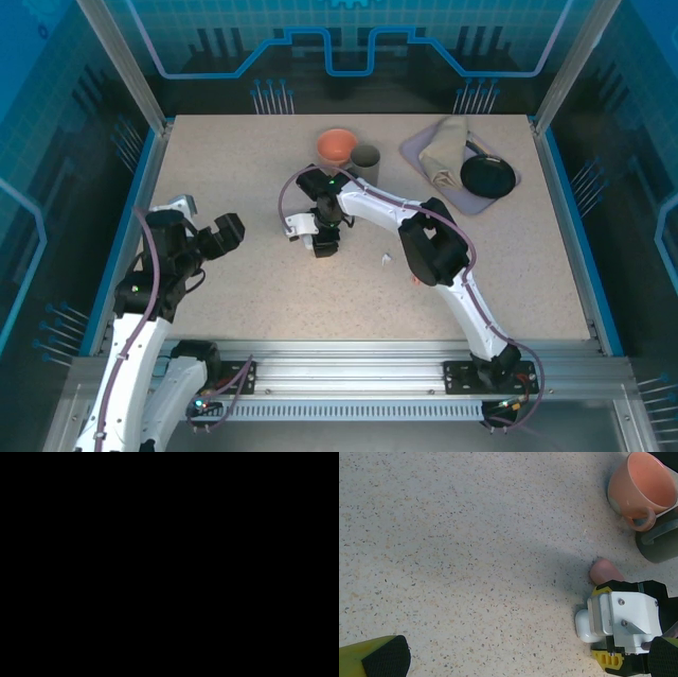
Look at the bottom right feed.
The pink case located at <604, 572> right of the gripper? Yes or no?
yes

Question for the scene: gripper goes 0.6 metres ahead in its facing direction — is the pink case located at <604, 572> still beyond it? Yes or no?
no

